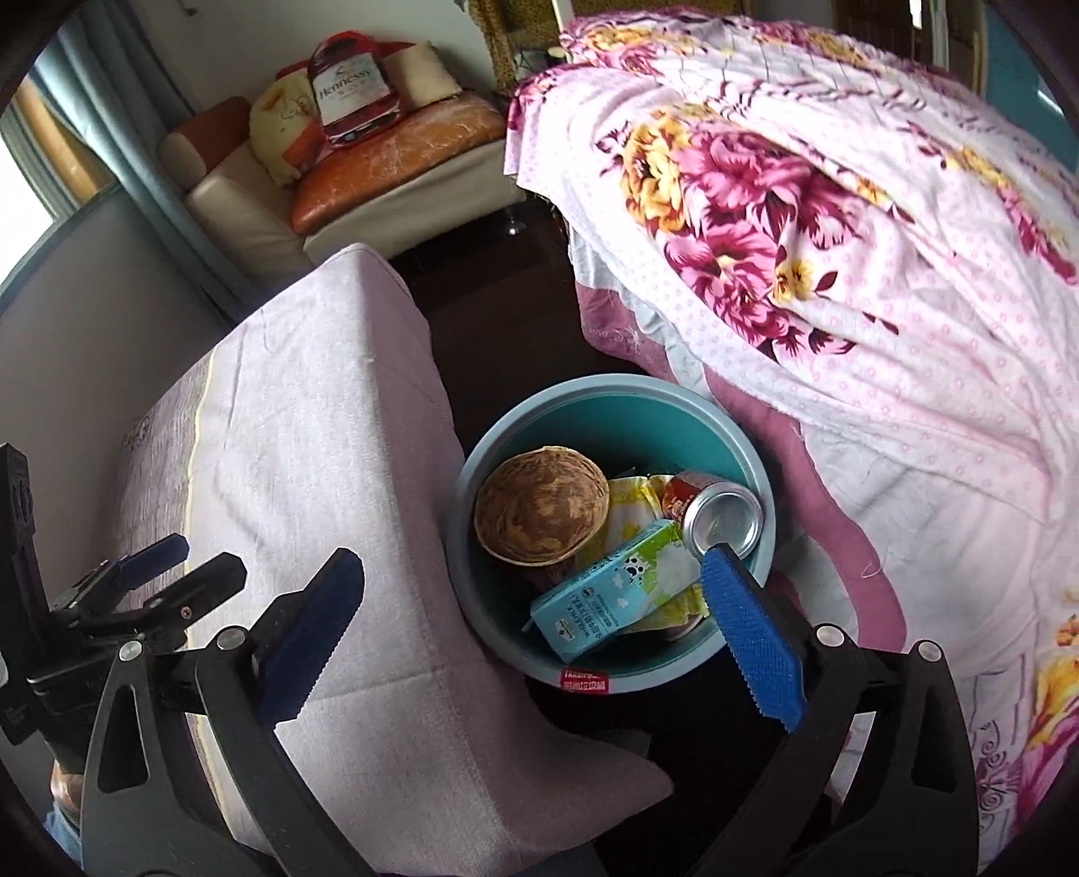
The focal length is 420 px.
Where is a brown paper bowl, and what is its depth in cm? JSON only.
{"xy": [545, 500], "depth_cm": 33.9}
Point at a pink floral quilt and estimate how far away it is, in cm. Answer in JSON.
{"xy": [810, 233], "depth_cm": 19.9}
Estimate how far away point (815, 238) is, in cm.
19.5
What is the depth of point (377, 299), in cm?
41.9
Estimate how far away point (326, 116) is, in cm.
88.2
